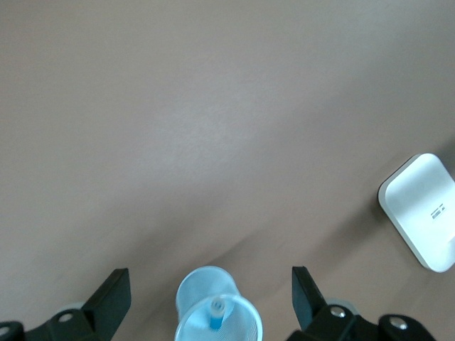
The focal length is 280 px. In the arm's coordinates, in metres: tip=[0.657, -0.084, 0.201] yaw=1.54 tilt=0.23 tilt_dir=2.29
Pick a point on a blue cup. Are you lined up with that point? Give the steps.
Blue cup: at (195, 288)
Spot straight below the gripper: (193, 222)
Error right in the picture: about 0.000 m
Error up in the picture: about -0.073 m
Picture right, in the arm's axes = (cos(yaw), sin(yaw)) = (cos(1.54), sin(1.54)) = (0.031, 1.000)
Picture up, in the arm's axes = (-sin(yaw), cos(yaw)) = (-1.000, 0.031)
Move = error right * picture right + error up * picture up = 0.000 * (0.031, 1.000) + (-0.073) * (-1.000, 0.031) = (0.073, -0.002) m
Target = tip + move = (0.657, -0.084) + (0.073, -0.002) = (0.730, -0.086) m
Length of the move = sqrt(0.073^2 + (-0.002)^2) = 0.073 m
Lined up (within 0.02 m)? 0.073 >= 0.02, so no
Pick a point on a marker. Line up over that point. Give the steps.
Marker: at (217, 315)
Spot straight below the gripper: (193, 222)
Error right in the picture: about 0.019 m
Error up in the picture: about -0.081 m
Picture right, in the arm's axes = (cos(yaw), sin(yaw)) = (cos(1.54), sin(1.54)) = (0.031, 1.000)
Picture up, in the arm's axes = (-sin(yaw), cos(yaw)) = (-1.000, 0.031)
Move = error right * picture right + error up * picture up = 0.019 * (0.031, 1.000) + (-0.081) * (-1.000, 0.031) = (0.082, 0.016) m
Target = tip + move = (0.657, -0.084) + (0.082, 0.016) = (0.739, -0.068) m
Length of the move = sqrt(0.082^2 + 0.016^2) = 0.084 m
Lined up already (within 0.02 m)? 0.084 >= 0.02, so no
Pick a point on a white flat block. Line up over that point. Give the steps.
White flat block: at (423, 210)
Spot straight below the gripper: (193, 222)
Error right in the picture: about 0.345 m
Error up in the picture: about 0.006 m
Picture right, in the arm's axes = (cos(yaw), sin(yaw)) = (cos(1.54), sin(1.54)) = (0.031, 1.000)
Picture up, in the arm's axes = (-sin(yaw), cos(yaw)) = (-1.000, 0.031)
Move = error right * picture right + error up * picture up = 0.345 * (0.031, 1.000) + 0.006 * (-1.000, 0.031) = (0.005, 0.345) m
Target = tip + move = (0.657, -0.084) + (0.005, 0.345) = (0.662, 0.261) m
Length of the move = sqrt(0.005^2 + 0.345^2) = 0.345 m
Lined up already (within 0.02 m)? 0.345 >= 0.02, so no
